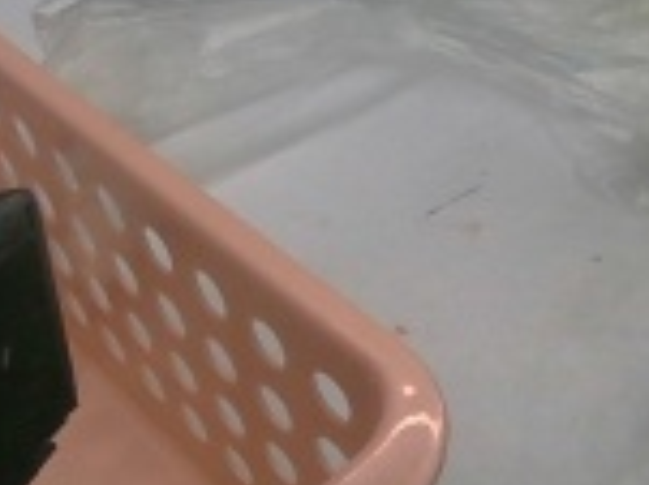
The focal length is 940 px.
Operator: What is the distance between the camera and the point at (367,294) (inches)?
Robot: around 9.8 inches
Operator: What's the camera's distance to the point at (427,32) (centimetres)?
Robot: around 34.0 centimetres
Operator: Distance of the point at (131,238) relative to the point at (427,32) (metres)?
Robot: around 0.197 metres
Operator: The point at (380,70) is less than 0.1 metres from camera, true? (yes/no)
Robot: no
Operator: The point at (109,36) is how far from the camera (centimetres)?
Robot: around 35.1 centimetres
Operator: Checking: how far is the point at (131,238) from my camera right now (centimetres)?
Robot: around 17.3 centimetres
